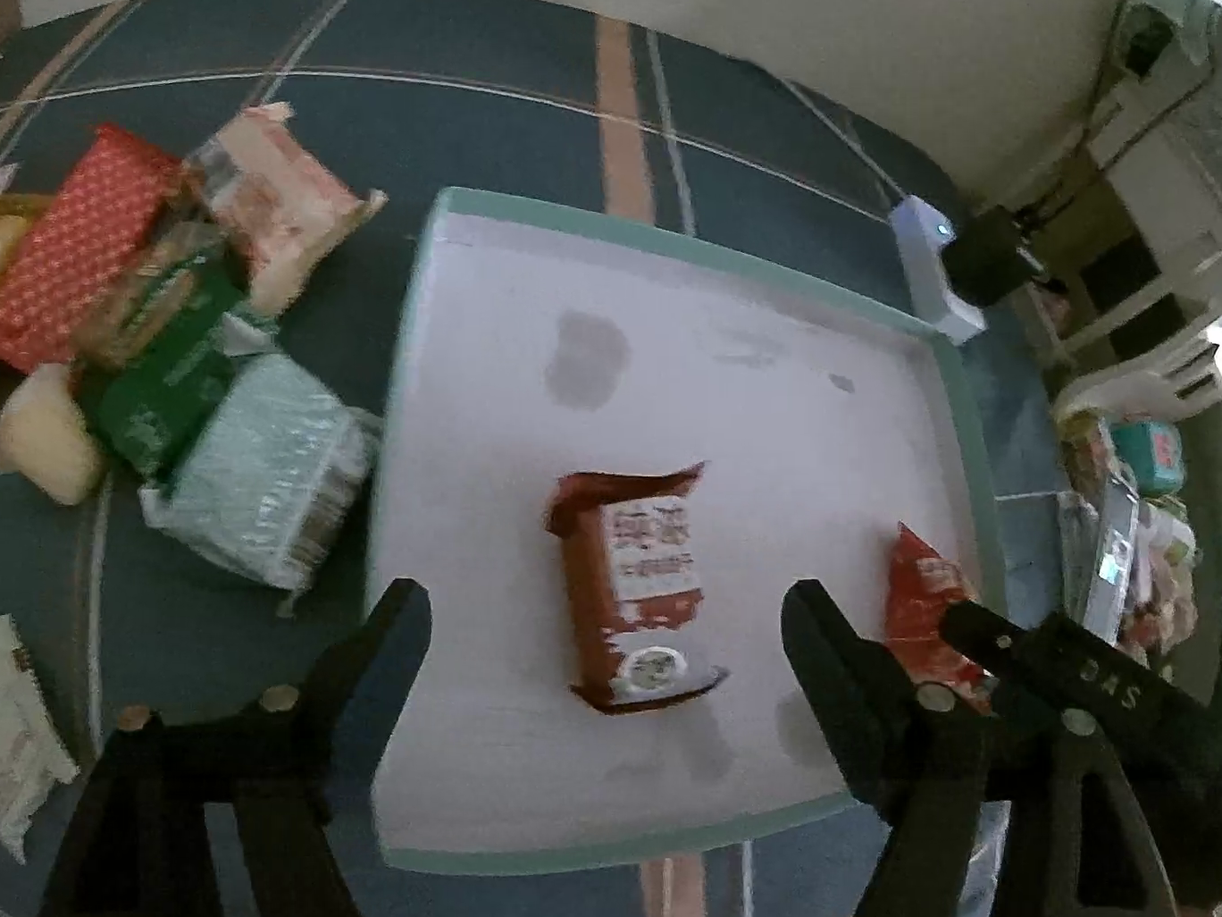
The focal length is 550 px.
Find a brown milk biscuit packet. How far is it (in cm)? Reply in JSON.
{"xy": [631, 584], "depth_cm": 16.5}
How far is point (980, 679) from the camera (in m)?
0.182
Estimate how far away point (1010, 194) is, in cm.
47.2
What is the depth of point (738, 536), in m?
0.214
